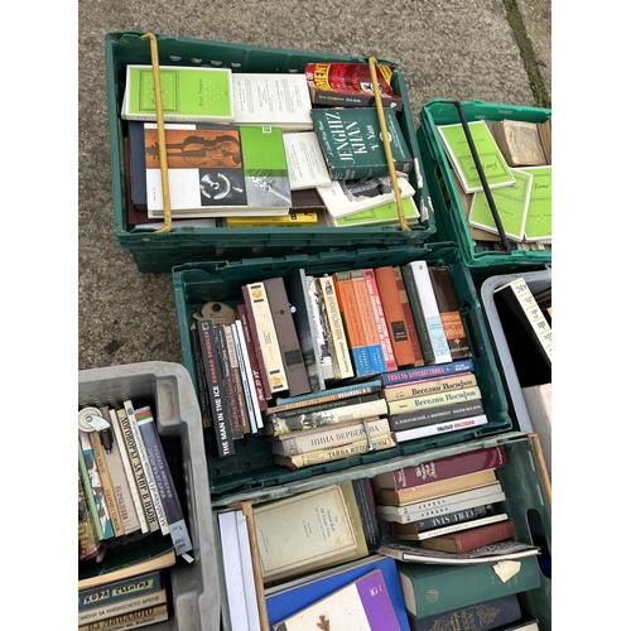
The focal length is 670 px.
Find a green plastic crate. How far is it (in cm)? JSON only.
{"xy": [229, 292], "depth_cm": 125.3}
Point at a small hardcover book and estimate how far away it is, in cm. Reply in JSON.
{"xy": [179, 94], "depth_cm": 116.8}
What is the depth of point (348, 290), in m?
1.220
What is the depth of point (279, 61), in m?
1.272
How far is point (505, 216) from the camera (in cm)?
132.1
